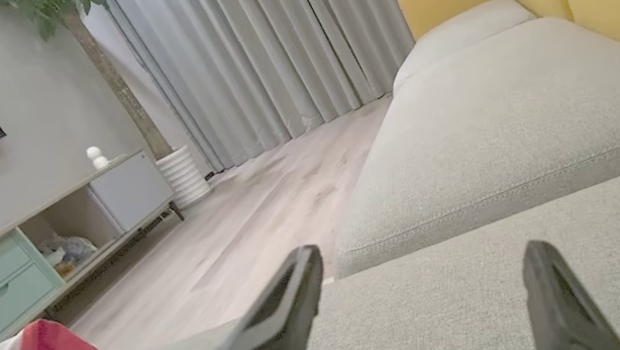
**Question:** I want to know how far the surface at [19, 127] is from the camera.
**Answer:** Looks like 3.120 meters.

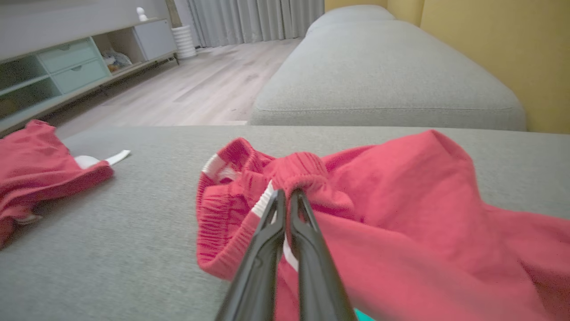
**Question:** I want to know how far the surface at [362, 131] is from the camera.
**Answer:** Looks like 0.288 meters.

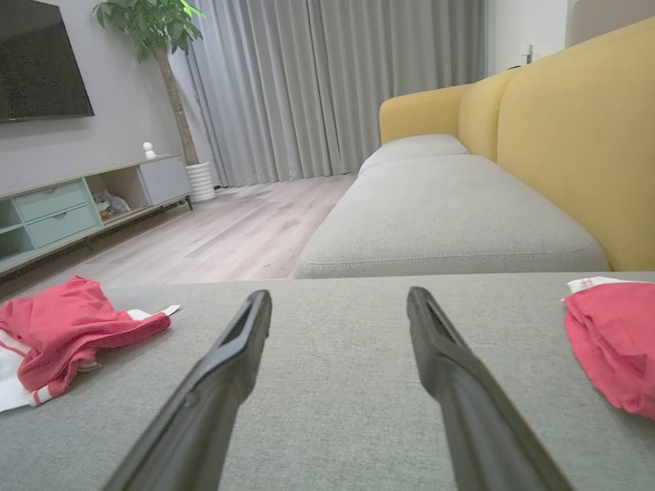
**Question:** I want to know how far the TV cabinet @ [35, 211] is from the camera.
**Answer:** Looks like 1.883 meters.

